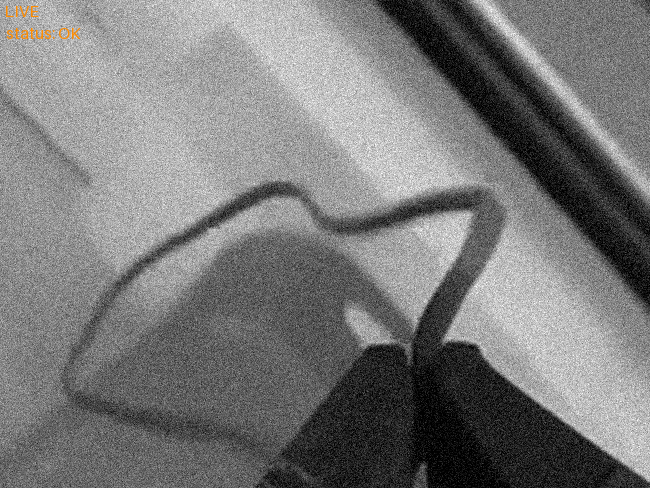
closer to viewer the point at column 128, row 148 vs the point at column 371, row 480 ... point at column 371, row 480
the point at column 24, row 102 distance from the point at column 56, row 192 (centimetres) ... 3.0
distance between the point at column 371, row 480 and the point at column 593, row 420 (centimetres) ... 28.0
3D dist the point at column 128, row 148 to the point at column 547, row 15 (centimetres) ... 134.2
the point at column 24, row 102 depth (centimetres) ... 29.1
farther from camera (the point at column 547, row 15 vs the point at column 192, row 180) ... point at column 547, row 15
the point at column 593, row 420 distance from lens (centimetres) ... 33.3
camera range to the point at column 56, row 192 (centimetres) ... 28.8
